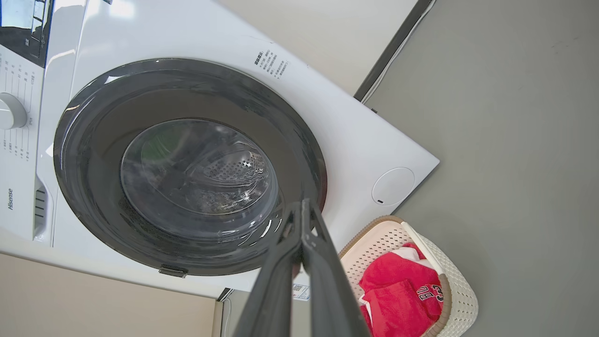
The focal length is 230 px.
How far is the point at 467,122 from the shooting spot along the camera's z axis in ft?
1.824

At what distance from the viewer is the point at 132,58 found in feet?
1.072

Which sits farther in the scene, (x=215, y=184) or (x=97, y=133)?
(x=215, y=184)

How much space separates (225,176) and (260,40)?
27.7 centimetres

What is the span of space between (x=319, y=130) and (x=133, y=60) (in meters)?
0.314

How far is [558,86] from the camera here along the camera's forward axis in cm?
42.5

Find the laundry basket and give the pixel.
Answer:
(461, 290)

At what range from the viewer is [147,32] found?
31.9cm

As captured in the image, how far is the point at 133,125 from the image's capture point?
0.369 metres

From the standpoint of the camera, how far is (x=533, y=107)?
450 mm

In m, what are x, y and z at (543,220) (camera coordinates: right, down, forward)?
(0.420, 0.086, 0.383)

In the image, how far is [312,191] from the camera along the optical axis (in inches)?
18.69

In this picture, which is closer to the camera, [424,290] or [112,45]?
[112,45]

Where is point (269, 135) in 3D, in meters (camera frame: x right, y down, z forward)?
(-0.053, -0.059, 0.402)

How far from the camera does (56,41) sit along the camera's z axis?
30.4 centimetres

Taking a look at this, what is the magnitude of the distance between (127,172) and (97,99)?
14.9 cm

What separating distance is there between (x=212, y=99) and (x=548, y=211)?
0.591 meters
